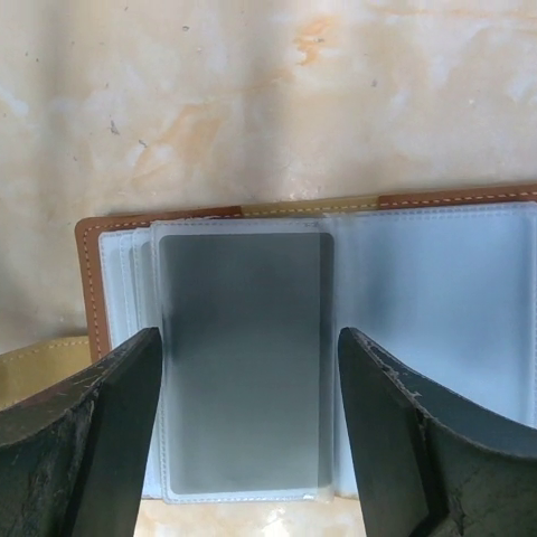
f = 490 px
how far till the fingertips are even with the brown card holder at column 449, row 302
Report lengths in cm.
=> 0.9
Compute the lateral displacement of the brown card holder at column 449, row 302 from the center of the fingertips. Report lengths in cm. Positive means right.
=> 6.2
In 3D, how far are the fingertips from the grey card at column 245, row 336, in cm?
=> 0.6
